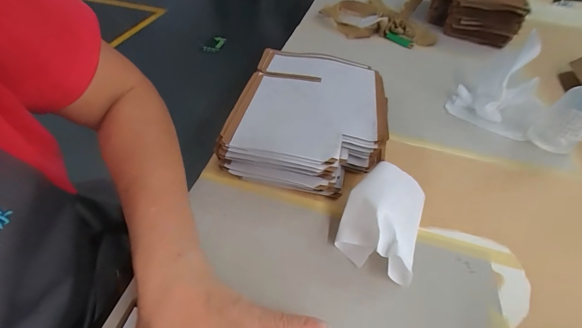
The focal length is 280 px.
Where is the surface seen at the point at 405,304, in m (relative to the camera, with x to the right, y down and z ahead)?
(0.119, 0.145, 0.291)

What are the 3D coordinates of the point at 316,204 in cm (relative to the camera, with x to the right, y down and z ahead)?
(3.2, 5.2, 35.7)

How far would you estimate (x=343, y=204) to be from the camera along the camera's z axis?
1.181ft

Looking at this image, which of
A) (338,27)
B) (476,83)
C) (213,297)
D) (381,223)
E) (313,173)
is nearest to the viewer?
(213,297)

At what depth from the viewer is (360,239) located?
0.31 metres

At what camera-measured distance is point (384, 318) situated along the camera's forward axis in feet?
0.92

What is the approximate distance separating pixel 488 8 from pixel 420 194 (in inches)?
24.60

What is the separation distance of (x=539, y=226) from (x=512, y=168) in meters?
0.09

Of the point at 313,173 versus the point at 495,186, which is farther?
the point at 495,186

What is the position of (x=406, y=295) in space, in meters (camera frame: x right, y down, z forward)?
(0.121, 0.137, 0.295)

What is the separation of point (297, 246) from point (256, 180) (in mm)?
100

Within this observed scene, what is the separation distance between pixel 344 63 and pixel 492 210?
1.064 ft

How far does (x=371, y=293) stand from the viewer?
292mm

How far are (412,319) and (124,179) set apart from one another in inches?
12.06

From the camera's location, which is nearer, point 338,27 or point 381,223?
point 381,223

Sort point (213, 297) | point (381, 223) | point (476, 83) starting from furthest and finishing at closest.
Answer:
point (476, 83), point (381, 223), point (213, 297)

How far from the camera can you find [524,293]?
0.30m

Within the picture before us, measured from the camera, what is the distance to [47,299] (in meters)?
0.23

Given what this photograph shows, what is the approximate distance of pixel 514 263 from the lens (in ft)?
1.05

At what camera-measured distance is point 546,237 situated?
1.299 ft

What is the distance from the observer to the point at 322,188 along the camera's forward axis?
1.138 ft

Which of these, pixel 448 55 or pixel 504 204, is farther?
pixel 448 55

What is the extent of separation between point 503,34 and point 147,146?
834 mm
